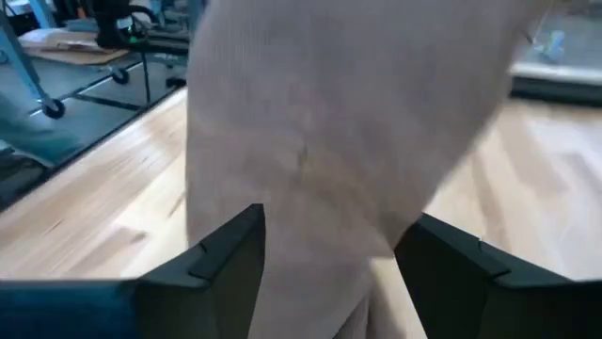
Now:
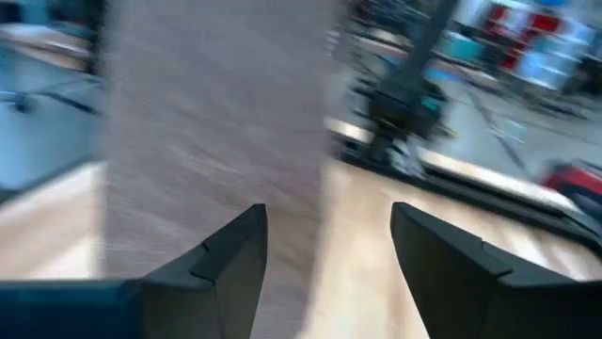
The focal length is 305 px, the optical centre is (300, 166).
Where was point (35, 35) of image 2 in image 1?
[47, 38]
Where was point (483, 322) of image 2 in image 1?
on the gripper
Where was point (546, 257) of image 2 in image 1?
out of view
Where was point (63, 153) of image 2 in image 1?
hidden
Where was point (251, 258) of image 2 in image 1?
on the gripper
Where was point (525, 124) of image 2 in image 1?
[567, 32]
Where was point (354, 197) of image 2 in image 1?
hidden
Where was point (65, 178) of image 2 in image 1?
[112, 138]
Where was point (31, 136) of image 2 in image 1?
[69, 137]
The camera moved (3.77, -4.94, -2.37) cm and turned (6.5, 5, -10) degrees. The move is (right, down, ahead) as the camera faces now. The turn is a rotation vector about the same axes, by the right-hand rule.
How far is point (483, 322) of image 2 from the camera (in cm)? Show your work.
Same point in image 1: it moves with the camera, so can't triangulate
Depth ≈ 6.1 cm
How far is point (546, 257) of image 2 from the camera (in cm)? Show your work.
Same point in image 1: out of view, so can't triangulate
Depth ≈ 43.9 cm
